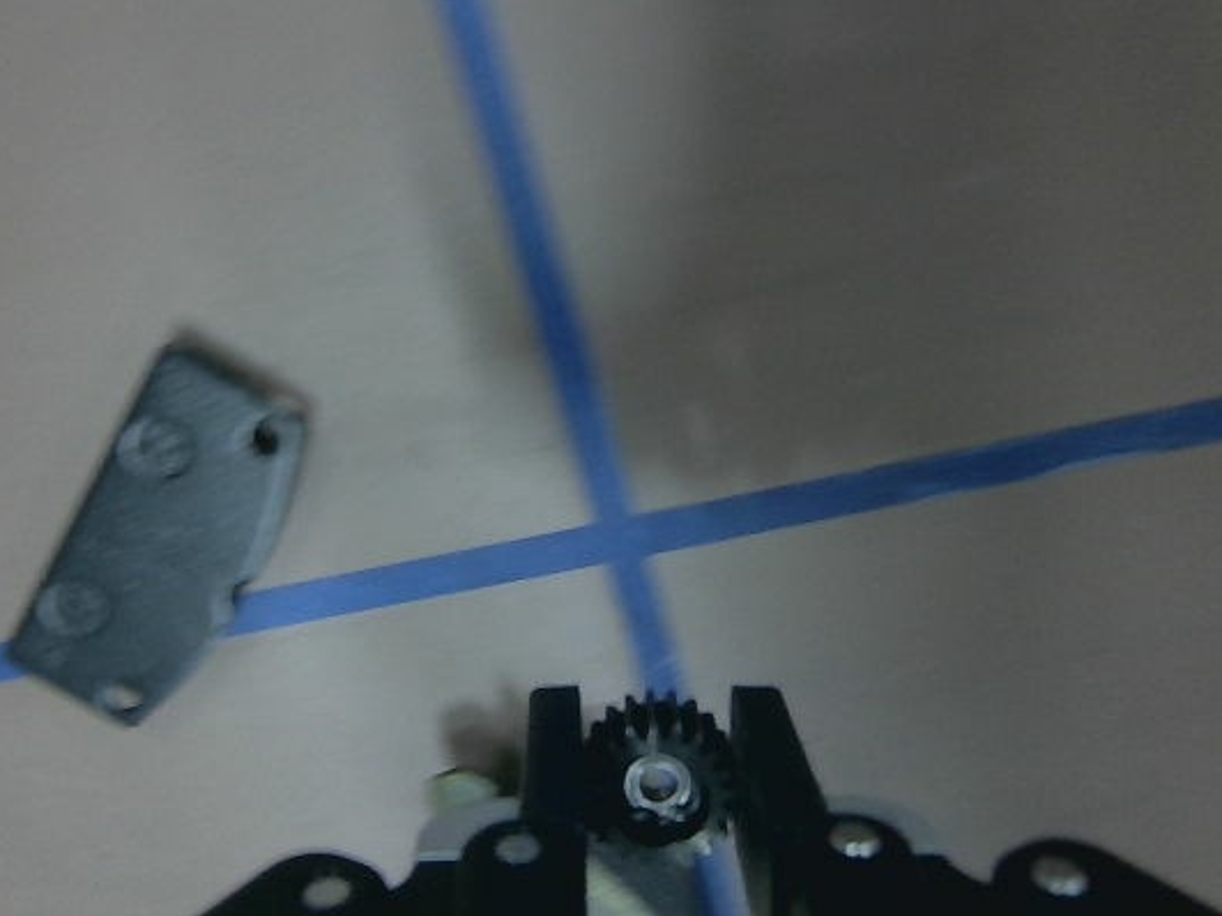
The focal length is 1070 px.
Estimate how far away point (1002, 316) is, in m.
0.228
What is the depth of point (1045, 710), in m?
0.246
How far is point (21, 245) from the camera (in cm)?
23.3
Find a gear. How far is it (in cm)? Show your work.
Pixel: (661, 762)
Edges: (660, 700), (660, 848)
Size in pixels = 848 − 700 = 148 px
Physical size ≈ 2.0 cm
Distance from the camera = focal length × physical size ÷ size in pixels = 1070 × 2.0 ÷ 148 = 14.5 cm
